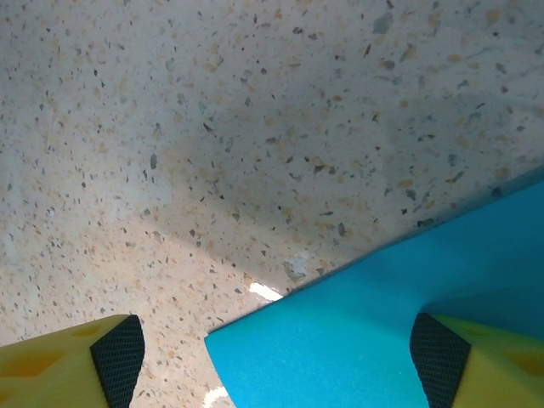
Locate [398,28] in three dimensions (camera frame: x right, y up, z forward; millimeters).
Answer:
(31, 44, 81)

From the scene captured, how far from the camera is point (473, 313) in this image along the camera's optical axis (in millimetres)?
84

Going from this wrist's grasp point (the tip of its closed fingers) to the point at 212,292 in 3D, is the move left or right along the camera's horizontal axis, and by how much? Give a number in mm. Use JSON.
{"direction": "left", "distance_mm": 23}

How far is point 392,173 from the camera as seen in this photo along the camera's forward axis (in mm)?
88

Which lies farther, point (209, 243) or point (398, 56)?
point (209, 243)

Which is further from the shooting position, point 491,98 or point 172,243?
point 172,243

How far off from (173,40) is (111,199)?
6.6cm

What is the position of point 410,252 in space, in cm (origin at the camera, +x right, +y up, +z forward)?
(3.7, -1.2, 8.9)

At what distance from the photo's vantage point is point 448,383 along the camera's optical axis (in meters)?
0.076

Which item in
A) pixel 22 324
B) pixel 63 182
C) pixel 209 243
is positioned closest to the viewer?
pixel 209 243

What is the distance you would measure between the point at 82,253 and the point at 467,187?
0.151m

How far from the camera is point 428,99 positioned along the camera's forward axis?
3.19 inches

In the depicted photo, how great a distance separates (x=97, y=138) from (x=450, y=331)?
0.442 ft

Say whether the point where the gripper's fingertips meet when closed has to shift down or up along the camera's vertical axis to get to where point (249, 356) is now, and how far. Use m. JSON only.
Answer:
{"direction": "down", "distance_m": 0.019}

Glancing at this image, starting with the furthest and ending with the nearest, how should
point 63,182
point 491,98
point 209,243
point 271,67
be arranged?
point 63,182 > point 209,243 > point 271,67 > point 491,98

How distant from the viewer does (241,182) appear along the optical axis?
0.352ft

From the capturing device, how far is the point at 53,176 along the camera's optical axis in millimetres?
146

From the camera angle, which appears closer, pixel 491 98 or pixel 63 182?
pixel 491 98

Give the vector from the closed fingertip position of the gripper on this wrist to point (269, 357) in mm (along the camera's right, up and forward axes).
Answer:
(-3, -18, 22)

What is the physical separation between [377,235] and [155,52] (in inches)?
3.68

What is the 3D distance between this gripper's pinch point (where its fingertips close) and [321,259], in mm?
24

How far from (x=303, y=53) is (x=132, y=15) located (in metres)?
0.064

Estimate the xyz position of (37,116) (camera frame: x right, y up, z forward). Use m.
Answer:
(-0.102, 0.039, 0.143)

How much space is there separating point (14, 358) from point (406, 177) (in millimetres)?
98

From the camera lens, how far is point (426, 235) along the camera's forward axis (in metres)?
0.086

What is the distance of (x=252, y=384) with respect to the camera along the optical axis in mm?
121

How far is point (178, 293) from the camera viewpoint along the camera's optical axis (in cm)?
12.8
